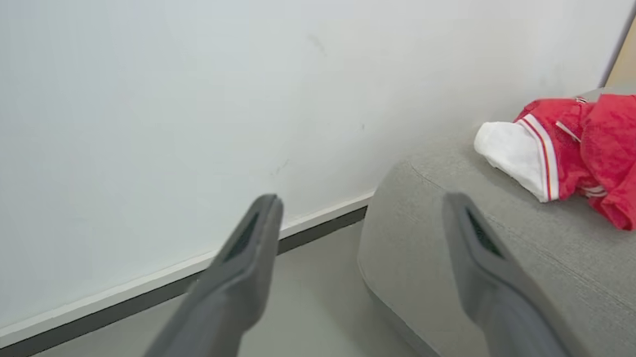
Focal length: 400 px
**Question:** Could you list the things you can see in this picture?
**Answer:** There is a crumpled red and white garment, a grey upholstered seat, a pale wall, a grey floor and two gripper fingers.

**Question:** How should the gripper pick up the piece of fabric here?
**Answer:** Pinch a raised fold and lift gently.

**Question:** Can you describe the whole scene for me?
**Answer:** A crumpled red garment with white parts lies on a grey upholstered seat on the right. Behind it is a plain pale wall with a dark strip along its base, above a smooth grey floor. Two grey gripper fingers reach in from the bottom of the view.

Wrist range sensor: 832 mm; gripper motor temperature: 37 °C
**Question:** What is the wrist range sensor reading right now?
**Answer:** The wrist range sensor reads 832 mm.

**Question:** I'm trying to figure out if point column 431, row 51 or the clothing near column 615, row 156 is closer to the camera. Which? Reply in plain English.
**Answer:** The clothing near column 615, row 156 is closer.

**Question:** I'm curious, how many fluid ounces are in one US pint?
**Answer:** 16 US fluid ounces

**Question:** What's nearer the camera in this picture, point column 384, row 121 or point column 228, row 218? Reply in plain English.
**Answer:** Point column 228, row 218 is nearer.

